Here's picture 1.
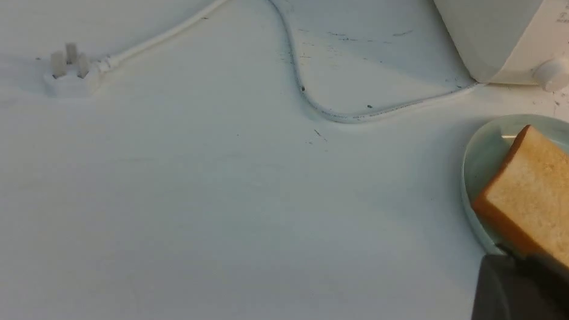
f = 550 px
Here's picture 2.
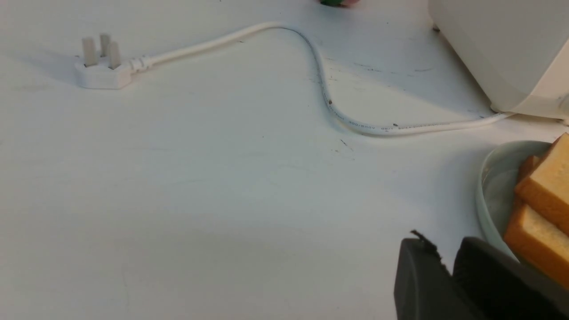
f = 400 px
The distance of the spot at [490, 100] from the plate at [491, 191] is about 0.166 metres.
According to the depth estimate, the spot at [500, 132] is 0.381 metres from the camera.
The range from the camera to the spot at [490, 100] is 0.422 metres.
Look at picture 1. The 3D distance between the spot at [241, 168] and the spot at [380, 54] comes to 0.203 metres.
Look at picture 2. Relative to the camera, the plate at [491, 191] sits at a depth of 0.296 metres.
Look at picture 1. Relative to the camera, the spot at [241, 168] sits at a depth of 0.400 metres.
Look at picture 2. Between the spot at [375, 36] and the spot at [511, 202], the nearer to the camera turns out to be the spot at [511, 202].
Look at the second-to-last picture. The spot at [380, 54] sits 0.520 metres from the camera.
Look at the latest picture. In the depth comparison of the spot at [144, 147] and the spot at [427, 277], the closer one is the spot at [427, 277].
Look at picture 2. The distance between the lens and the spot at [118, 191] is 0.225 metres.
